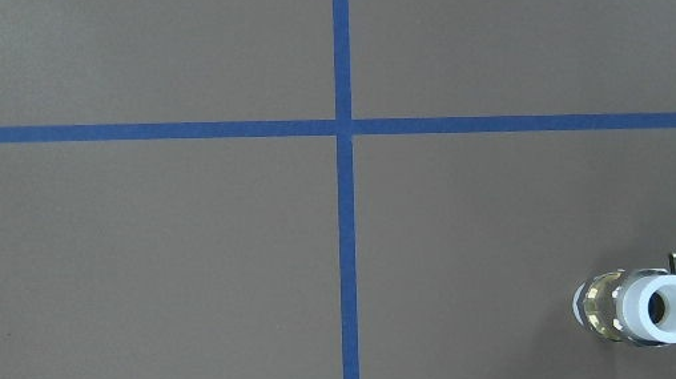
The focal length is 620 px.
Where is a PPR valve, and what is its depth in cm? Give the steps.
Position in the image: (643, 307)
Edge pixels: (631, 270), (650, 346)
Apparent size = sqrt((650 - 631)^2 + (346 - 270)^2) = 78 px
Physical size: about 4.2 cm
Distance = focal length * physical size / apparent size = 620 * 4.2 / 78 = 33.4 cm
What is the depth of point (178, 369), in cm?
38.6
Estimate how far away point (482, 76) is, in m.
0.400
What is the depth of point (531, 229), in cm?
39.9
